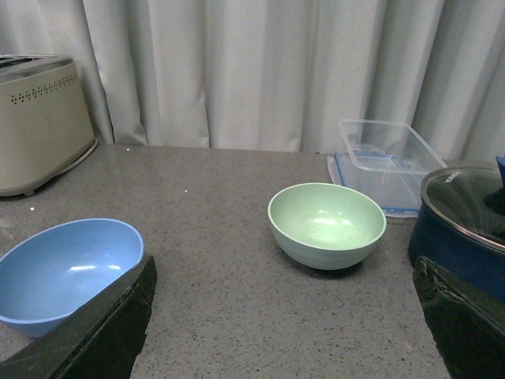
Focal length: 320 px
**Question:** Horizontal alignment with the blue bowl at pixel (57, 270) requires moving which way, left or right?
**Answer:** Left

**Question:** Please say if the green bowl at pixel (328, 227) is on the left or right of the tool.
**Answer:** Right

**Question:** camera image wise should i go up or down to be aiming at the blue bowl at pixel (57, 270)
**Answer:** Down

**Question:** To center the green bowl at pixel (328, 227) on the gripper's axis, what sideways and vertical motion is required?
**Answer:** Right 3.7 inches and down 7.1 inches

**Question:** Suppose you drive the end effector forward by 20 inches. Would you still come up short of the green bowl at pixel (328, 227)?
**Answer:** No

